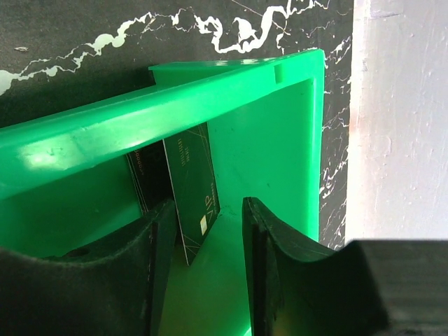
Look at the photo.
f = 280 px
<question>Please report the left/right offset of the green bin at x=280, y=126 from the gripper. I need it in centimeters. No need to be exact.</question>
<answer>4 cm right</answer>
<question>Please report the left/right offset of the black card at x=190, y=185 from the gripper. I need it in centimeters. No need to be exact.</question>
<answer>1 cm left</answer>
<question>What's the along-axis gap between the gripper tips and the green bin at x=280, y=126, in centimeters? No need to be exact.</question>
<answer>2 cm</answer>
